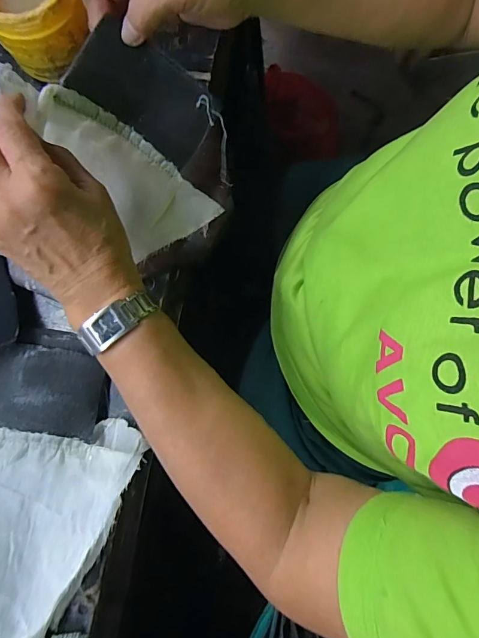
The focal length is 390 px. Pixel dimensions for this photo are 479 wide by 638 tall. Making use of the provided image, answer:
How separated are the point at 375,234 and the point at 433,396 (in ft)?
0.377

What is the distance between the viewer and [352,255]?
0.950ft

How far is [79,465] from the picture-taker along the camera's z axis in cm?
34.6

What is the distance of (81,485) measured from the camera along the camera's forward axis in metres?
0.343

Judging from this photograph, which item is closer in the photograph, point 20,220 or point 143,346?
point 20,220

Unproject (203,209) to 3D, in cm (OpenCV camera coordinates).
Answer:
(-3.3, -10.2, 35.4)

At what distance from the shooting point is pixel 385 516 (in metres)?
0.219

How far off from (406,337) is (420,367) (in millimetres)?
20

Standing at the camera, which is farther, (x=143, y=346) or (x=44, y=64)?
(x=44, y=64)

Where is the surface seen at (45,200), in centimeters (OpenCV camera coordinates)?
(-11.2, -7.0, 22.6)

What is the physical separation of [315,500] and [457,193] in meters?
0.205

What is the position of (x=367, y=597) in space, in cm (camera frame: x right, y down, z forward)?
(6.3, 13.4, 20.7)

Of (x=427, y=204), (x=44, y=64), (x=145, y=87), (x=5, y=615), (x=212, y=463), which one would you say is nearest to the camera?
(x=427, y=204)

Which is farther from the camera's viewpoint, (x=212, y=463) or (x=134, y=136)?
(x=134, y=136)

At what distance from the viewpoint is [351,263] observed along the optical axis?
291mm

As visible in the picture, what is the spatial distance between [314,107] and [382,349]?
0.898m

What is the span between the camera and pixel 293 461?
0.952 feet

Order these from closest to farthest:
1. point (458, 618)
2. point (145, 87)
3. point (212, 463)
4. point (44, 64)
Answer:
point (458, 618), point (212, 463), point (145, 87), point (44, 64)

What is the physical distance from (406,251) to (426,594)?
0.175 meters

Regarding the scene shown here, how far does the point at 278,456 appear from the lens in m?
0.281

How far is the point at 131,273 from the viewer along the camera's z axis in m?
0.269

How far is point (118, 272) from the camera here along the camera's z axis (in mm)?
263

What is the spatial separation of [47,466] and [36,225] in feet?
0.695
